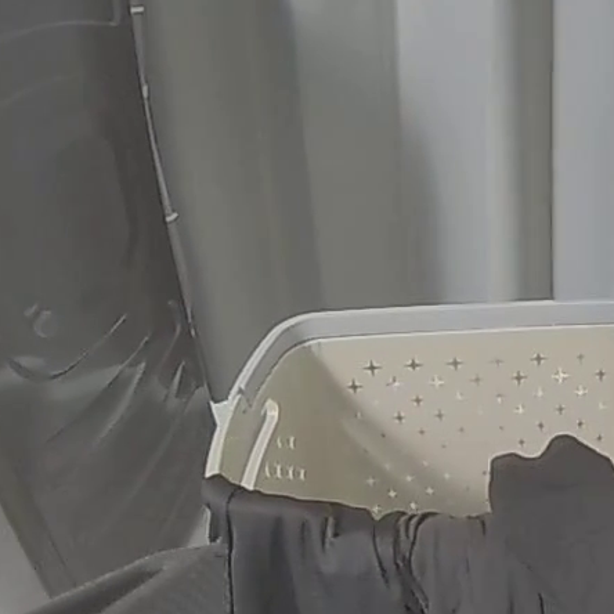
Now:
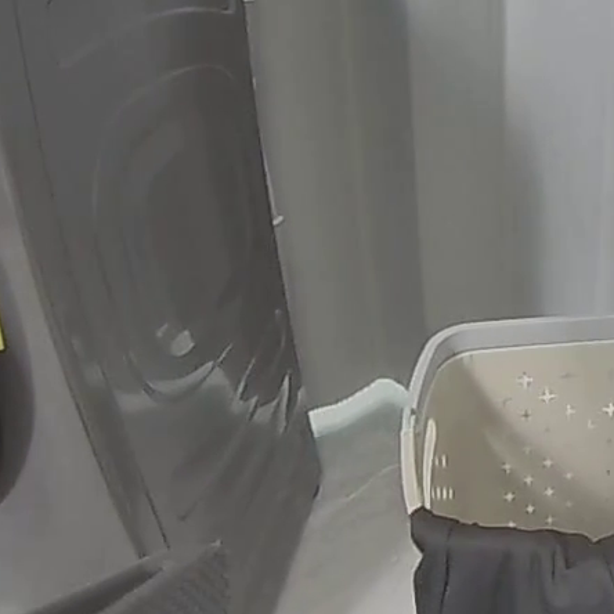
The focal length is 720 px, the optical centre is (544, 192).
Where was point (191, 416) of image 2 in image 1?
[67, 394]
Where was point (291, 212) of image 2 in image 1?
[196, 209]
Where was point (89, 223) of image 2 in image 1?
out of view
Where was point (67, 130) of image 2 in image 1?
out of view
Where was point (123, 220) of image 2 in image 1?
out of view
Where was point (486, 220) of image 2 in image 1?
[383, 217]
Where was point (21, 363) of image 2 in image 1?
out of view
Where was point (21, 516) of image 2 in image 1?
out of view
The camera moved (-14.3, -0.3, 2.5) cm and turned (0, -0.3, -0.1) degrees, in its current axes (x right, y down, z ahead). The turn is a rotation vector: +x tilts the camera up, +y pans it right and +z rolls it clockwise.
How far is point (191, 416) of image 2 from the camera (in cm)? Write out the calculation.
Same point in image 1: (67, 394)
Lens distortion: too large to triangulate
Depth by eye ≈ 56.1 cm
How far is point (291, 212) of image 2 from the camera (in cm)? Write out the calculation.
Same point in image 1: (196, 209)
Lens distortion: too large to triangulate
Depth by eye ≈ 91.4 cm
